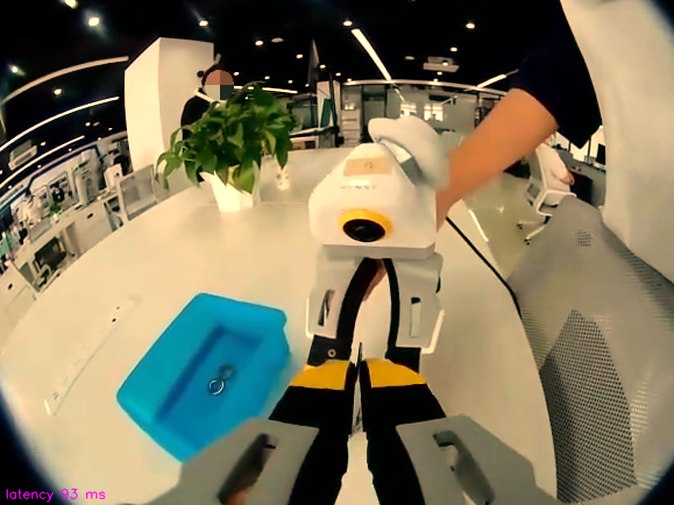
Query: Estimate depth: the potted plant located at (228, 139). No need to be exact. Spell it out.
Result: Four hundred fifty-three millimetres.
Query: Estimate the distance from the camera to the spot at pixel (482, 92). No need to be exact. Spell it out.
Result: Four thousand one hundred eighteen millimetres.
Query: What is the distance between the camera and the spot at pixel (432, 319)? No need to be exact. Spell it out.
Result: One hundred forty-one millimetres.
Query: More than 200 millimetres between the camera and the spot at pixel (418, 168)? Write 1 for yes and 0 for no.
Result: 0
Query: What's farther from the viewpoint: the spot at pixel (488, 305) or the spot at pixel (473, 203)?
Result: The spot at pixel (473, 203).
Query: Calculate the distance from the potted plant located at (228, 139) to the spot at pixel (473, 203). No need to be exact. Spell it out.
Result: Two thousand nine hundred forty-two millimetres.
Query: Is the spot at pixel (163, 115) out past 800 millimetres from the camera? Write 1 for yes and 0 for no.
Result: 1
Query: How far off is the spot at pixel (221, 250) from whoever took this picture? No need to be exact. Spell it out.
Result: Four hundred forty-five millimetres.
